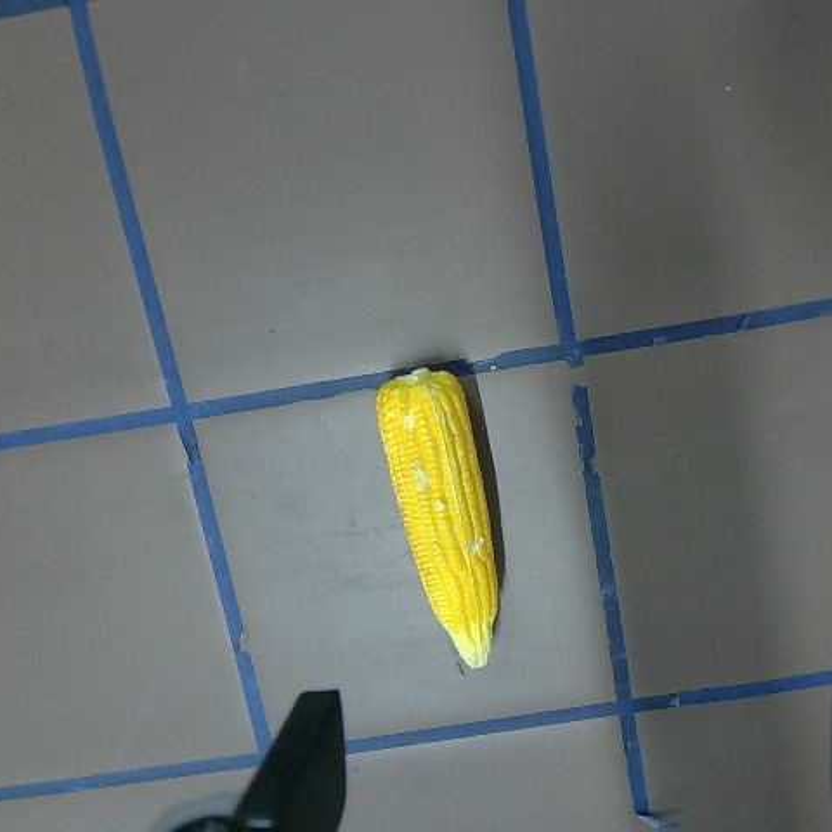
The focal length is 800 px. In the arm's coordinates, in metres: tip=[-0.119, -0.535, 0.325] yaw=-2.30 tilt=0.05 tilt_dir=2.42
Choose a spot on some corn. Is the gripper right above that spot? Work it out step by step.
Corn: at (420, 406)
Going straight down, the gripper lands at: (543, 425)
Gap right in the image ≈ -0.069 m
Gap up in the image ≈ 0.020 m
Image right, in the arm's axes = (cos(yaw), sin(yaw)) = (cos(-2.30), sin(-2.30)) = (-0.666, -0.746)
Image up, in the arm's axes = (-sin(yaw), cos(yaw)) = (0.746, -0.666)
Move = gap right * image right + gap up * image up = -0.069 * (-0.666, -0.746) + 0.020 * (0.746, -0.666) = (0.061, 0.038) m
New position = tip + move = (-0.119, -0.535) + (0.061, 0.038) = (-0.058, -0.497) m
Length of the move = sqrt(0.061^2 + 0.038^2) = 0.072 m
Lined up (within 0.02 m)? 0.072 >= 0.02, so no
